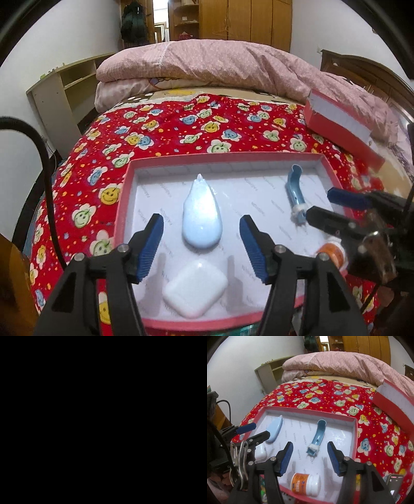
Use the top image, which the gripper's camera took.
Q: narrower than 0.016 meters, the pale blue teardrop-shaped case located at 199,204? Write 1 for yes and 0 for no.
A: 0
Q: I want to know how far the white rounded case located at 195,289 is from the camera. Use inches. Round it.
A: 4 inches
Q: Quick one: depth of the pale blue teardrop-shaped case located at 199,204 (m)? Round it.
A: 0.17 meters
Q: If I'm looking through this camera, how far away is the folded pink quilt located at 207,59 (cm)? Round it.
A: 50 centimeters
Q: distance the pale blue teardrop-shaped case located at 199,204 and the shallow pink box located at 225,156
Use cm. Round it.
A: 7 centimeters
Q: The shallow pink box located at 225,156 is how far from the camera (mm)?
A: 188 millimeters
